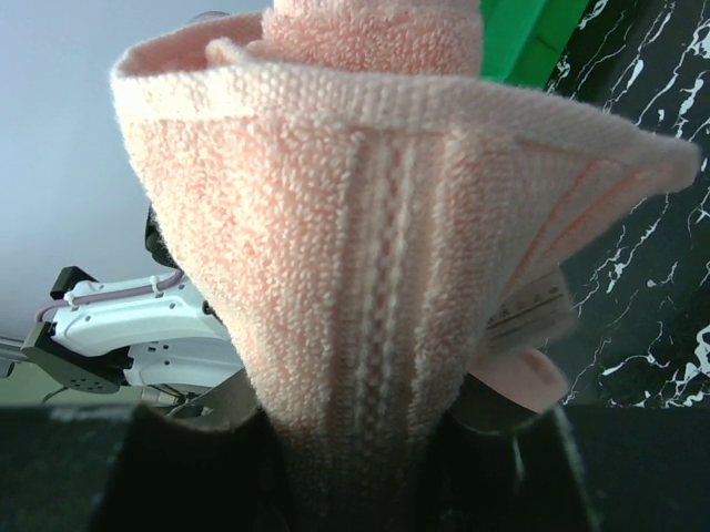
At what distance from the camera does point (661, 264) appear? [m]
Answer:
0.326 m
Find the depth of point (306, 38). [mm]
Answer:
61 mm
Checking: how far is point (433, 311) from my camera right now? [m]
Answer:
0.060 m
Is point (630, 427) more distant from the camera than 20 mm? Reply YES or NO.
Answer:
YES
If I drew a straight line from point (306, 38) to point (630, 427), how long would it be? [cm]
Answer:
6.0 cm
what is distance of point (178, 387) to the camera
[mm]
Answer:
510 mm
